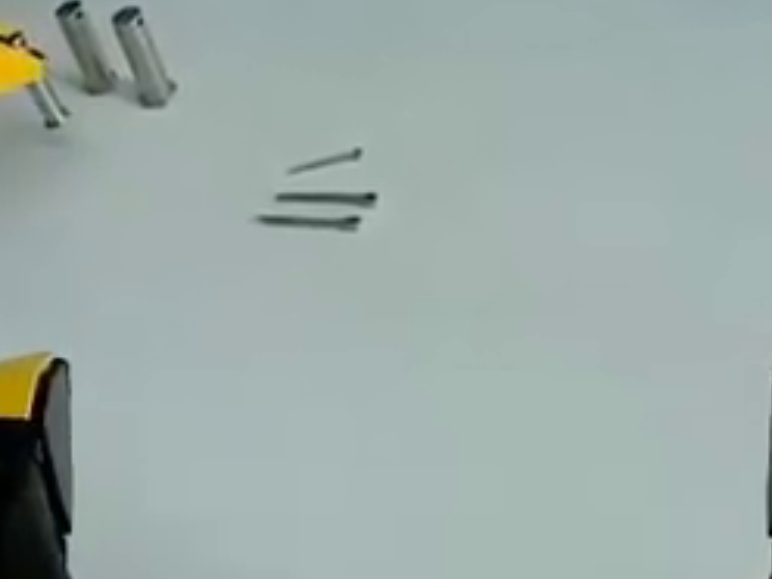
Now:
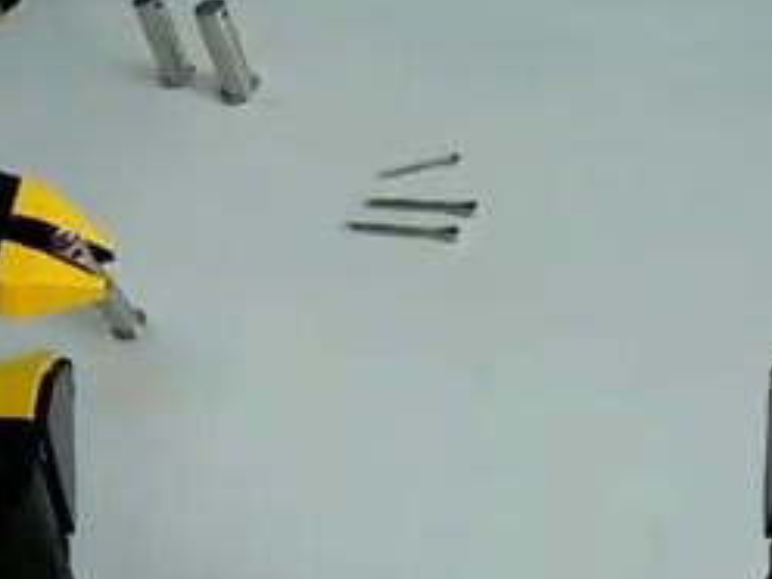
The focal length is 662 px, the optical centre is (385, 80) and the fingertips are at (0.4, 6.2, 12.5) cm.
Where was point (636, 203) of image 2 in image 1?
[533, 193]
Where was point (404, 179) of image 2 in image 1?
[310, 174]
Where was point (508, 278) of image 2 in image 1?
[409, 266]
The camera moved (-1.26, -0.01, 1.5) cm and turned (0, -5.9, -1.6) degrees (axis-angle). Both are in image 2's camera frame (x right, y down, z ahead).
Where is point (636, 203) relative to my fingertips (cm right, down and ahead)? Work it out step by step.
In image 1: (533, 193)
Lens distortion: too large to triangulate
Depth by eye ≈ 28.6 cm
Right of the camera ≈ 11.5 cm
Down from the camera ≈ 5.7 cm
From the fingertips = (right, down, depth) - fingertips = (11.5, 5.7, 28.6) - (0.4, 6.2, 12.5) = (11.1, -0.5, 16.1) cm
Between the fingers? no
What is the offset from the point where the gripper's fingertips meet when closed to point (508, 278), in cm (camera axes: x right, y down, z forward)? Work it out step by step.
In image 1: (409, 266)
Lens distortion: too large to triangulate
Depth by eye ≈ 26.8 cm
Right of the camera ≈ 5.2 cm
Down from the camera ≈ 8.4 cm
From the fingertips = (right, down, depth) - fingertips = (5.2, 8.4, 26.8) - (0.4, 6.2, 12.5) = (4.8, 2.2, 14.3) cm
Between the fingers? no
